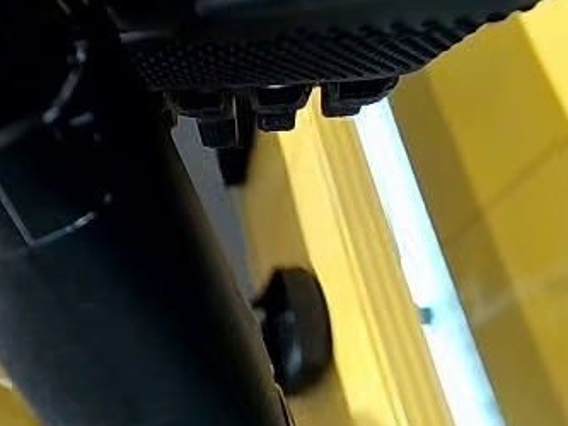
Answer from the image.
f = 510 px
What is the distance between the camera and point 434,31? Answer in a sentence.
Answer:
It's 7.0 cm away.
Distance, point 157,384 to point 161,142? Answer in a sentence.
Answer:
They're about 3.3 cm apart.
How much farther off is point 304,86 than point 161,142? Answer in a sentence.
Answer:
Point 304,86 is 4.1 cm farther back.
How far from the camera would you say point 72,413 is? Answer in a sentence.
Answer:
I'd say 6.9 cm.
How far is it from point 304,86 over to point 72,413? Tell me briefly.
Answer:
Around 7.3 cm, point to point.
